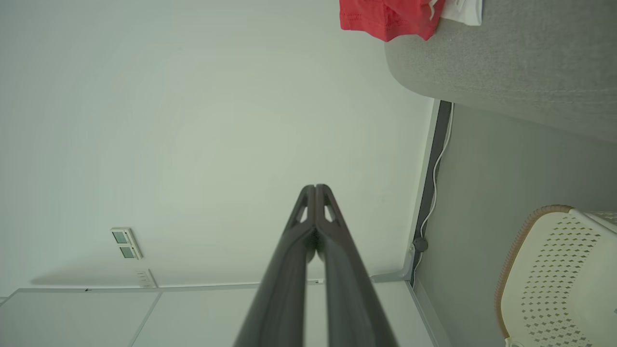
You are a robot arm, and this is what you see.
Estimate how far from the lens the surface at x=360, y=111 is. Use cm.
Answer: 80.4
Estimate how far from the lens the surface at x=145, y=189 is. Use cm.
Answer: 82.9
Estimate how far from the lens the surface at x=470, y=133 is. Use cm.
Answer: 64.9
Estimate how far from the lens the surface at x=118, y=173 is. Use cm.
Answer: 78.8
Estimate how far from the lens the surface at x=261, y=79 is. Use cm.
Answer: 71.2
